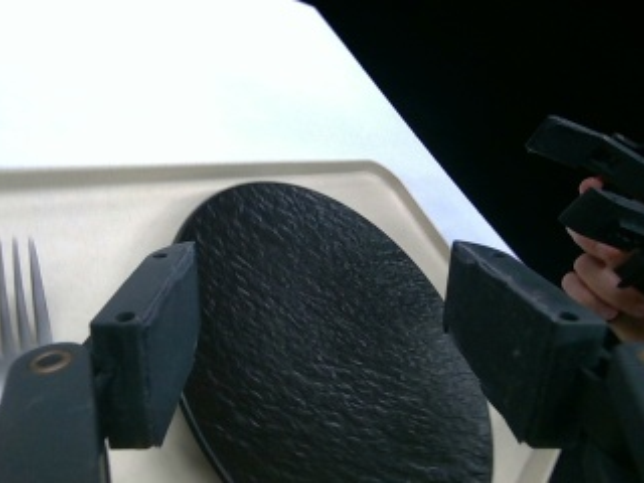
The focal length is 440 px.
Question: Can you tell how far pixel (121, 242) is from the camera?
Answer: 20.8 centimeters.

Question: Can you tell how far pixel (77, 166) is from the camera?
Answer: 22.0 centimeters.

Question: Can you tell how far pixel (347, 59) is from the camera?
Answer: 61.3 centimeters.

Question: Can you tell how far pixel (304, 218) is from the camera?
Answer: 28.2 centimeters.

